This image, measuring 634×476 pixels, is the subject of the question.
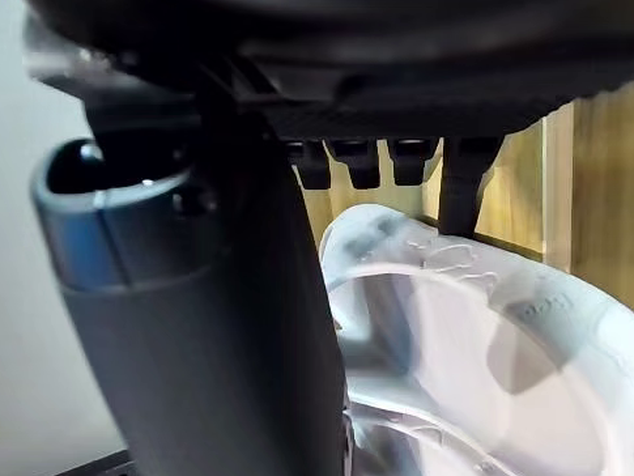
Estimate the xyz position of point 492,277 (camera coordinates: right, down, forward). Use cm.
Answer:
(5.3, 1.2, 11.4)

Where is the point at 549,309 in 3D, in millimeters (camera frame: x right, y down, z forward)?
(65, 20, 103)

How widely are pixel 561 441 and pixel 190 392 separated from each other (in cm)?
10.6

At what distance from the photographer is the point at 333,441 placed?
0.241ft

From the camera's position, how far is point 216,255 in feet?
0.178

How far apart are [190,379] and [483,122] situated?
6.2cm

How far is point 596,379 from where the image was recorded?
90mm

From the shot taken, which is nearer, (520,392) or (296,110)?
(296,110)

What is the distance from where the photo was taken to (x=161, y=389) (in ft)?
0.209

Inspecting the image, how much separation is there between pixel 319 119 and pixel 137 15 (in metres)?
0.028

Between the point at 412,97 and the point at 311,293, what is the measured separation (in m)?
0.038

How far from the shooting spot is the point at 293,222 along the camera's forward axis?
2.79 inches

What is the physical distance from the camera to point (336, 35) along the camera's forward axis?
0.056 meters

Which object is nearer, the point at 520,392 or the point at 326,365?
the point at 326,365

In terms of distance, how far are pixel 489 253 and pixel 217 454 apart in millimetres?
92

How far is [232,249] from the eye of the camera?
55 millimetres

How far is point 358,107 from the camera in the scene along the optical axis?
6.0 centimetres

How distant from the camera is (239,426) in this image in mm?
61

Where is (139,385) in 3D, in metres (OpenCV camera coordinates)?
(-0.028, 0.023, 0.066)

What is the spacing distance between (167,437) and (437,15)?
0.077 metres

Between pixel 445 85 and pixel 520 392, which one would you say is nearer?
pixel 445 85
